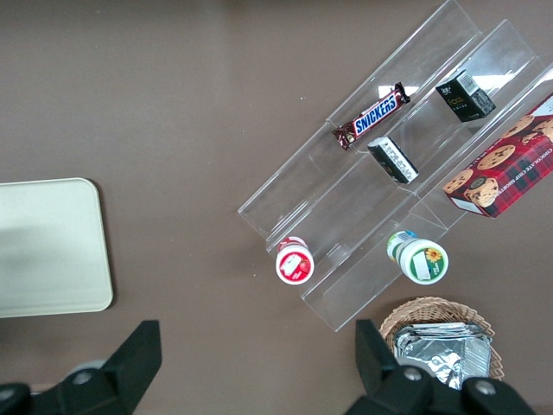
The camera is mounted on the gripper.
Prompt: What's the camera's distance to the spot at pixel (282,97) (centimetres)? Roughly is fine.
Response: Approximately 60 cm

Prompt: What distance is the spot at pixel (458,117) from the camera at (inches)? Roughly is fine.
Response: Approximately 21 in

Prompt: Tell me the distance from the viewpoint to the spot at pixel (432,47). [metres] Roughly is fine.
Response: Approximately 0.58 m

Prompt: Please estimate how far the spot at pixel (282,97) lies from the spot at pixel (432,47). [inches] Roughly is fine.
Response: Approximately 10 in

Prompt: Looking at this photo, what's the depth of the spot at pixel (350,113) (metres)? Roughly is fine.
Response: Approximately 0.60 m

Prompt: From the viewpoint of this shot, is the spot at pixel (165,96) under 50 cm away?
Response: Nope

